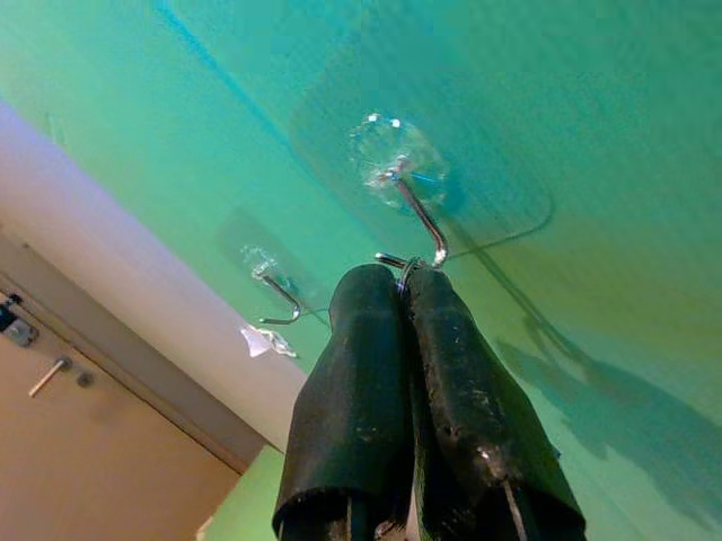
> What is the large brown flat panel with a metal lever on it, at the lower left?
A door
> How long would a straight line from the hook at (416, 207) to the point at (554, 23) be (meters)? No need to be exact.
0.05
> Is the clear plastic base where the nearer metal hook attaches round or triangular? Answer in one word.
Round
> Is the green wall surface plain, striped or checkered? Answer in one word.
Plain
